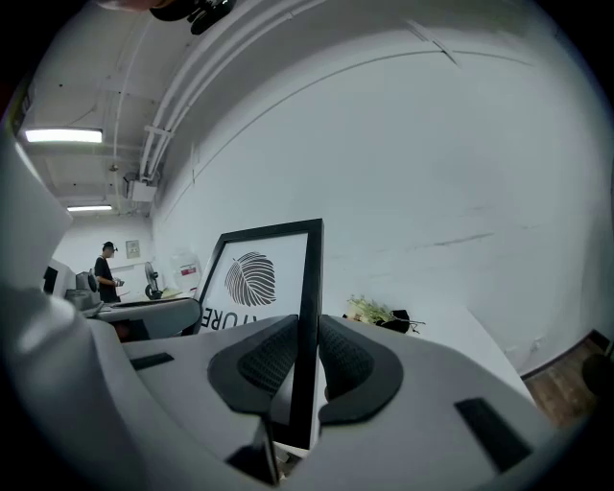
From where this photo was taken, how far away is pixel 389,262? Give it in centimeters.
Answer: 58.6 centimeters
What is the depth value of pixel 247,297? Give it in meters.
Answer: 0.133 meters
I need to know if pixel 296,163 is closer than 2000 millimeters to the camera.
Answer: Yes
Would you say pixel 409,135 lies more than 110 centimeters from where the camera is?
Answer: No
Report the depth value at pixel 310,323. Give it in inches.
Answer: 4.2 inches
